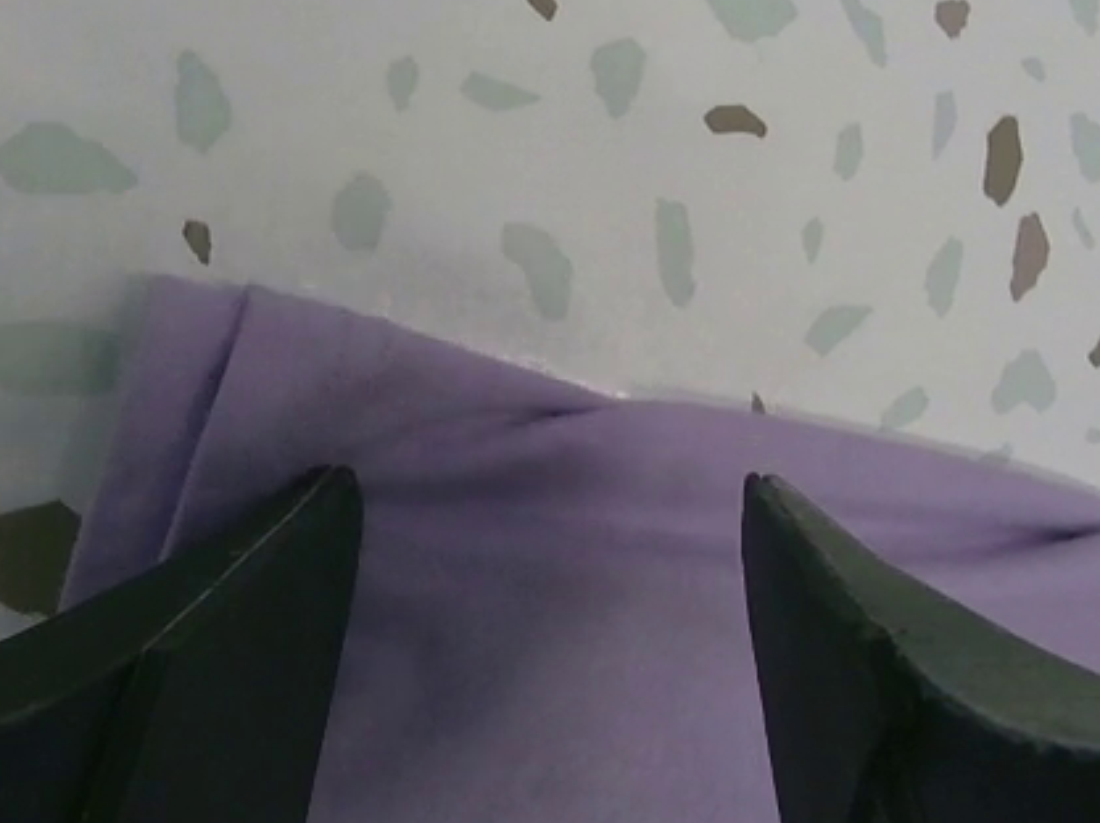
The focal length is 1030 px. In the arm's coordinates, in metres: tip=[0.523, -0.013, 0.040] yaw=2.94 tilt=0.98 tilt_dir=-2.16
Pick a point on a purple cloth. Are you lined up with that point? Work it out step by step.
Purple cloth: pixel (544, 771)
Where the gripper would land if lowered vertically: (491, 480)
Offset right in the image ≈ 0.011 m
Offset up in the image ≈ -0.050 m
Image right, in the arm's axes = (cos(yaw), sin(yaw)) = (cos(2.94), sin(2.94)) = (-0.980, 0.200)
Image up, in the arm's axes = (-sin(yaw), cos(yaw)) = (-0.200, -0.980)
Move = offset right × image right + offset up × image up = 0.011 × (-0.980, 0.200) + (-0.050) × (-0.200, -0.980) = (-0.001, 0.051) m
New position = tip + move = (0.523, -0.013) + (-0.001, 0.051) = (0.522, 0.038) m
Distance to move = √((-0.001)² + 0.051²) = 0.051 m
Lined up (within 0.02 m)? 0.051 ≥ 0.02, so no
